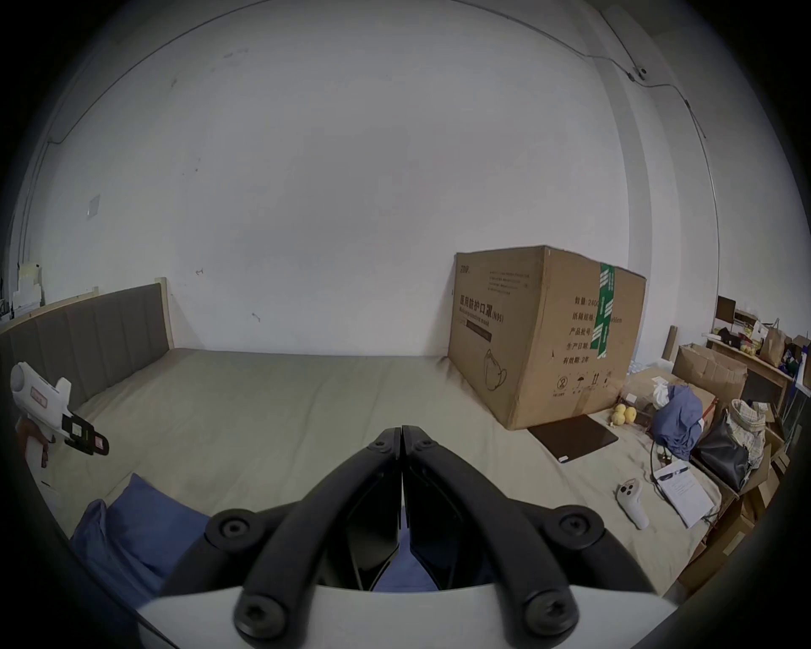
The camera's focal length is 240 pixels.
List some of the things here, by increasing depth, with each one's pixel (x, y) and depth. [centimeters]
dark brown flat board: [570, 439], 51.7 cm
large cardboard box: [541, 334], 52.5 cm

